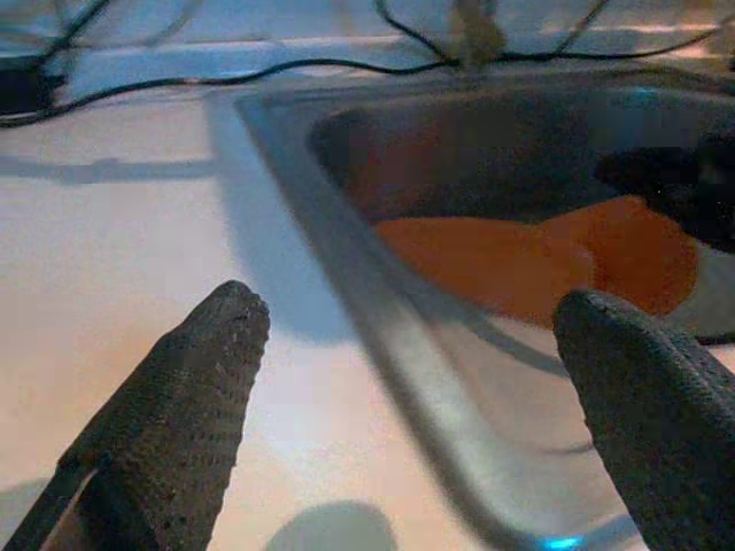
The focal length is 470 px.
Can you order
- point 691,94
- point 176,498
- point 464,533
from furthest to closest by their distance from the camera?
point 691,94, point 464,533, point 176,498

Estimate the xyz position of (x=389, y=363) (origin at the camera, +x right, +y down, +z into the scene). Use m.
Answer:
(0.006, 0.029, 0.157)

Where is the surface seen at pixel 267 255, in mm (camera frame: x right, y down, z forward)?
(-49, -10, 216)

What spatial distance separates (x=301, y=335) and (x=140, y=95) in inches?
13.16

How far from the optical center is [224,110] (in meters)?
0.380

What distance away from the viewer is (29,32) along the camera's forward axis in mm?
364

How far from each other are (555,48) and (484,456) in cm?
59.0

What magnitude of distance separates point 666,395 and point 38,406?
6.54 inches

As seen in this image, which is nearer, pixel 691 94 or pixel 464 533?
pixel 464 533

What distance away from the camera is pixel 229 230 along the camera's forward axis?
233mm

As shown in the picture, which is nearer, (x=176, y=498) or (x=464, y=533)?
(x=176, y=498)

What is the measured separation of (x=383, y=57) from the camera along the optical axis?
0.496 metres

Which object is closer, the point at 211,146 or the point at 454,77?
the point at 211,146

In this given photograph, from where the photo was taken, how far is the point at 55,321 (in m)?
0.173

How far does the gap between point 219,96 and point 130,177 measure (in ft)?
0.539

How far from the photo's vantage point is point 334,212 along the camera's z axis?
24.6cm

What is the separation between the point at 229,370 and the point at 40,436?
0.318 ft

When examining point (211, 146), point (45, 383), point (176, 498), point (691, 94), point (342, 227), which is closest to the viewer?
point (176, 498)

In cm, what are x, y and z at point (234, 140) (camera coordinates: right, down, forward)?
(-9.9, -9.9, 33.2)

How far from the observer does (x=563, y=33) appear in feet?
1.869

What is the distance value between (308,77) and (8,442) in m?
0.422

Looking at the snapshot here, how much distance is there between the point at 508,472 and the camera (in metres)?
0.126

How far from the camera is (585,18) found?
57.1cm
